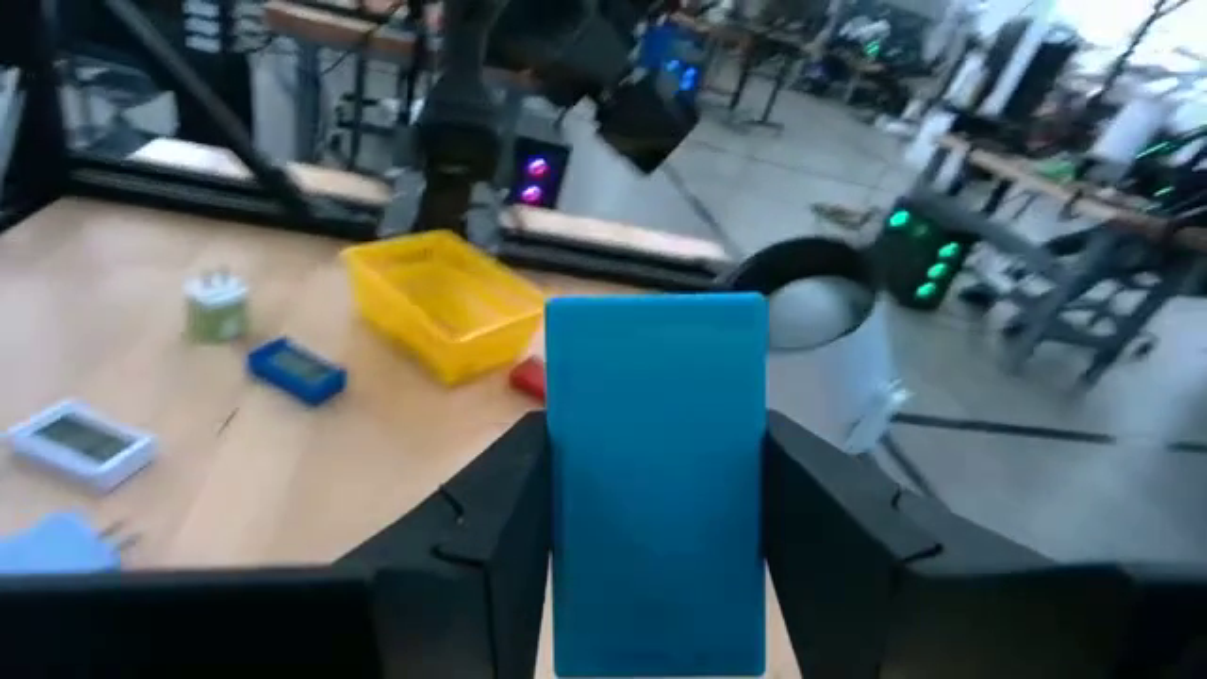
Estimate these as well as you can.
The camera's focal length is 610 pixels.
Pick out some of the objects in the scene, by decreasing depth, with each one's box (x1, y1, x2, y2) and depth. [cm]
1. office chair: [1001, 224, 1167, 358], 283.9 cm
2. white cylindrical bin: [1090, 94, 1175, 170], 259.4 cm
3. yellow plastic bin: [341, 232, 545, 385], 57.5 cm
4. red object: [509, 356, 545, 404], 50.5 cm
5. green and white plug: [185, 268, 249, 343], 44.7 cm
6. small blue digital device: [247, 338, 347, 407], 44.2 cm
7. white cylindrical bin: [724, 238, 907, 455], 40.3 cm
8. white digital timer: [8, 400, 157, 492], 34.4 cm
9. light blue object: [0, 513, 119, 575], 28.1 cm
10. light blue object: [547, 292, 768, 677], 9.2 cm

